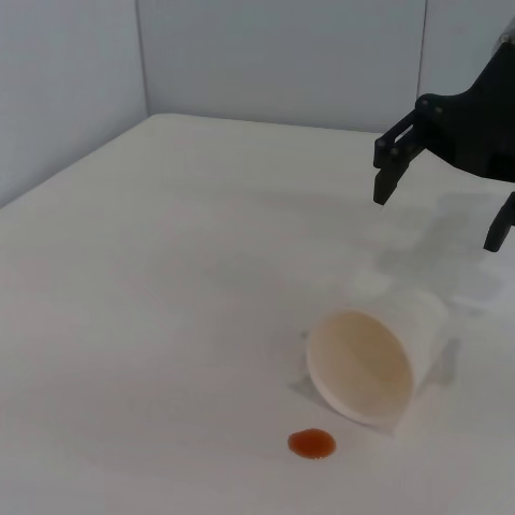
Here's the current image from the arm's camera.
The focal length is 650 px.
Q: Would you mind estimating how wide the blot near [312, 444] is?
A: From the image, the width of the blot near [312, 444] is estimated at 2.7 centimetres.
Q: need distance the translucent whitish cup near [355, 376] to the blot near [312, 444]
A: The vector from the translucent whitish cup near [355, 376] to the blot near [312, 444] has a length of 6.2 centimetres.
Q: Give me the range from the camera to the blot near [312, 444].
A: Looking through the camera, the blot near [312, 444] is about 37.5 centimetres away.
